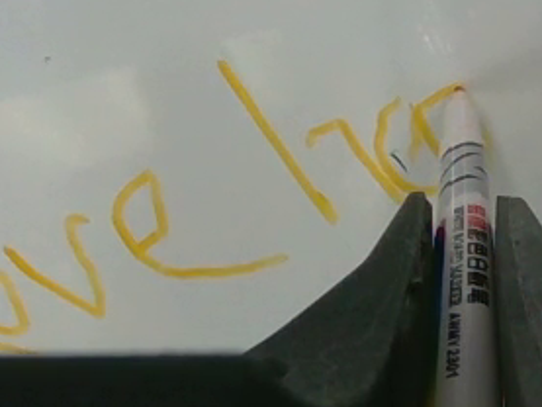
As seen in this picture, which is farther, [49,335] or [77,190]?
[49,335]

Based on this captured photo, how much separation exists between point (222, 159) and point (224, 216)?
0.017 metres

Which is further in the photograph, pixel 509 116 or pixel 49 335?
pixel 49 335

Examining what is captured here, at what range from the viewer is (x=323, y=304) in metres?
0.100

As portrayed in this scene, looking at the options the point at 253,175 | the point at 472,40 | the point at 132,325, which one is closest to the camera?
the point at 472,40

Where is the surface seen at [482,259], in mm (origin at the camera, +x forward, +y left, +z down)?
(122, -31, 8)

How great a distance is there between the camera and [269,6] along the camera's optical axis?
0.203m

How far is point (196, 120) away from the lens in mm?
221

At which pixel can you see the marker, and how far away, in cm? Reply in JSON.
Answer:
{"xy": [460, 280], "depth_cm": 11.7}

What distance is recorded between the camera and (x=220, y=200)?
0.233 metres

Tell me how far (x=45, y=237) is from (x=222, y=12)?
3.13 inches

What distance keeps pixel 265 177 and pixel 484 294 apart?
12.0 cm

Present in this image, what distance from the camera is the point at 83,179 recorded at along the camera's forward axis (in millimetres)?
232

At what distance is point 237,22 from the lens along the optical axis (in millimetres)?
206

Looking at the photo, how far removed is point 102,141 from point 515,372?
160 mm

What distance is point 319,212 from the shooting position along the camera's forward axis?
0.233 metres

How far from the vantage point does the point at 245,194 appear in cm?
23.2

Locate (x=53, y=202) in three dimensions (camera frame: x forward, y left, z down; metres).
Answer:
(0.237, 0.054, -0.001)
